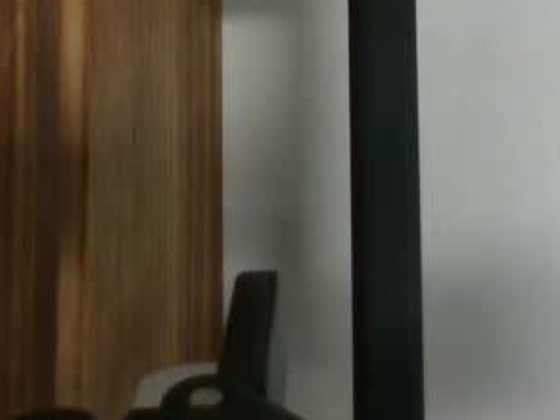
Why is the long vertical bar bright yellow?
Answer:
The long vertical bar isn't yellow; it's black.
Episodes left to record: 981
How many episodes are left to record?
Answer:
There are 981 episodes left to record.
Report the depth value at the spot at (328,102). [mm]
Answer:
307 mm
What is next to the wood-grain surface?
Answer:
A pale grey surface is right next to the wood-grain surface.
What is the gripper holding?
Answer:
Nothing that can be seen.
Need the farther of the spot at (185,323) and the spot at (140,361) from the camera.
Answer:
The spot at (185,323)
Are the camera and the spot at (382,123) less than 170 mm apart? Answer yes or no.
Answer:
No
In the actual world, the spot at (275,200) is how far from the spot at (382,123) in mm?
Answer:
74 mm
